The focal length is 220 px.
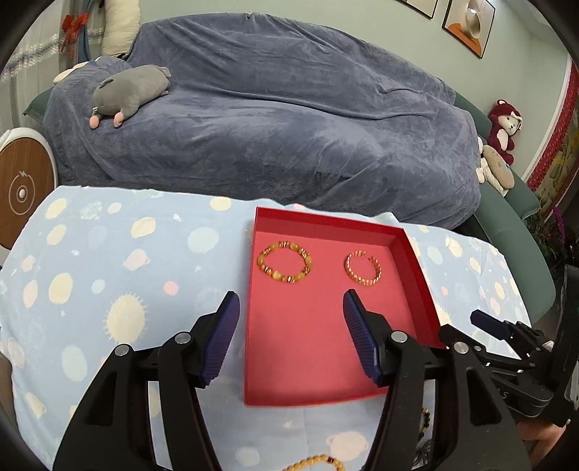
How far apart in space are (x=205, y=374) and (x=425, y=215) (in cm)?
111.0

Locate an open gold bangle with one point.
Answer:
(362, 282)

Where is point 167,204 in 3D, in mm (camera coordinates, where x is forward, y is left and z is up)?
(324, 200, 51)

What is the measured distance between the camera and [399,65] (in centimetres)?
96.4

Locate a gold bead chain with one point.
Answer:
(313, 460)

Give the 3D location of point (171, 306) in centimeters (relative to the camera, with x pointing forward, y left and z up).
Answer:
(22.3, 13.7, -8.2)

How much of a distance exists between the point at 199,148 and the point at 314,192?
0.449 m

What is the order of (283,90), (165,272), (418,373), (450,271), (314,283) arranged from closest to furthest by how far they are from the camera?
(418,373), (165,272), (314,283), (450,271), (283,90)

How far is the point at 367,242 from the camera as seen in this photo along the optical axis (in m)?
0.353

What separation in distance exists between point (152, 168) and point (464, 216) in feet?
4.872

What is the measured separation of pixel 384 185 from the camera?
820 mm

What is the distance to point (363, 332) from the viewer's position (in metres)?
0.086

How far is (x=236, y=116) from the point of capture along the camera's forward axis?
28.53 inches

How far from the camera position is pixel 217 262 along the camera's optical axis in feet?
0.910

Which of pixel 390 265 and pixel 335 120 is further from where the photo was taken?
pixel 335 120

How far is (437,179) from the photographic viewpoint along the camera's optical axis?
839 millimetres

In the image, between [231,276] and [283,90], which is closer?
[231,276]

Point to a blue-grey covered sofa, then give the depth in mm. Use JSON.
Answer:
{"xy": [290, 127], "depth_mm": 733}

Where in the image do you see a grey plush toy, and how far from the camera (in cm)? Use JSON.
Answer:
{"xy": [130, 91], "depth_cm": 55.7}

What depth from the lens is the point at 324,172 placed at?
76.7cm

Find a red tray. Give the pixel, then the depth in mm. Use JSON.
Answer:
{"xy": [326, 222], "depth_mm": 320}

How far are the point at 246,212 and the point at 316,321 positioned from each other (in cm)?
19.7

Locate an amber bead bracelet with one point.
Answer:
(306, 258)
